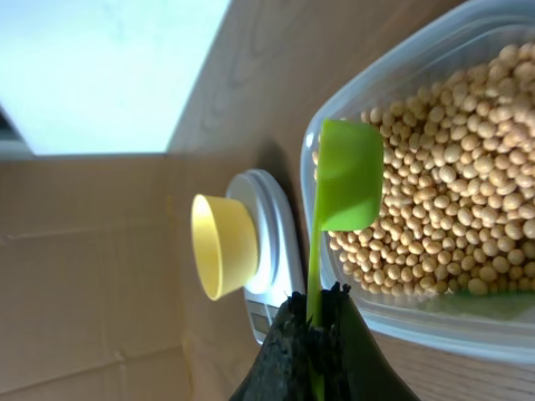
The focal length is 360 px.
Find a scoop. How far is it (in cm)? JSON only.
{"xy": [350, 163], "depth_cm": 12.4}
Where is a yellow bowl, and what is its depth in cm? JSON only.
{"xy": [224, 238], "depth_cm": 36.3}
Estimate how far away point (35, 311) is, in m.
0.950
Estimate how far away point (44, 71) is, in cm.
62.1
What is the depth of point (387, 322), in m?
0.165
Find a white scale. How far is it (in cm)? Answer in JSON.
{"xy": [254, 188], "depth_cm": 39.2}
